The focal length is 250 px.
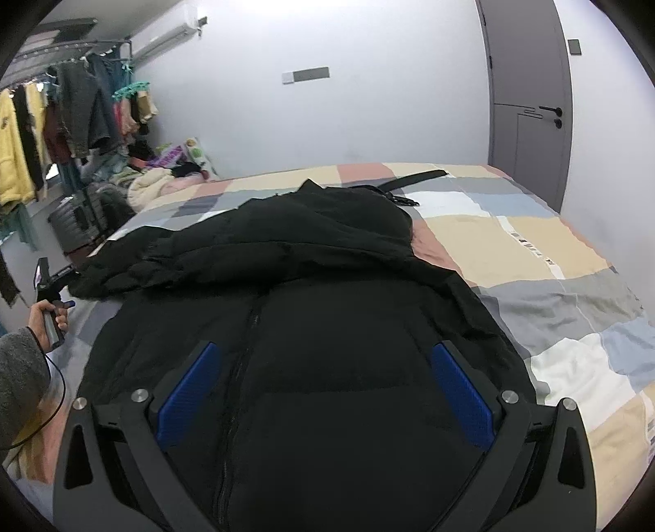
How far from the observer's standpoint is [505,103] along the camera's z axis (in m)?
1.125

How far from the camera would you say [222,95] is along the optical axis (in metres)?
1.507

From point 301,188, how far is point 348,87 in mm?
1402

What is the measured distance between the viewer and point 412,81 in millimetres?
1347

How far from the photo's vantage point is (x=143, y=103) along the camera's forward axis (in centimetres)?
123.1

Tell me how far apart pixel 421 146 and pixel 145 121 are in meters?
2.177

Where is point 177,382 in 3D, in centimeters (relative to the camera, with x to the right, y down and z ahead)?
(-5.4, 4.1, 7.5)

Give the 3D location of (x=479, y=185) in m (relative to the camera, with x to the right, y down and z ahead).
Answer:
(0.510, -0.281, 0.681)

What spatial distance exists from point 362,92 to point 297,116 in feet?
1.685

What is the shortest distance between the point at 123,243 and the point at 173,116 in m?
1.888

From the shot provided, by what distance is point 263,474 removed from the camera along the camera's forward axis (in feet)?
0.443

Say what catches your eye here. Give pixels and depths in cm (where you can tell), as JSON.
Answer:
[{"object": "patchwork bedspread", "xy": [532, 254], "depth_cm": 37.8}, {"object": "black padded jacket", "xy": [311, 311], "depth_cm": 28.9}, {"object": "grey door", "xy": [528, 102]}]

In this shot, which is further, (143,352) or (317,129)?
(317,129)

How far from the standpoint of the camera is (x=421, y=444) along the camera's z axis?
0.477 feet

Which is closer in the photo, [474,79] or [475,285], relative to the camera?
[475,285]

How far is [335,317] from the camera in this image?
0.277m

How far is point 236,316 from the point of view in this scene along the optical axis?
297 mm

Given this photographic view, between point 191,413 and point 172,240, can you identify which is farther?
point 172,240
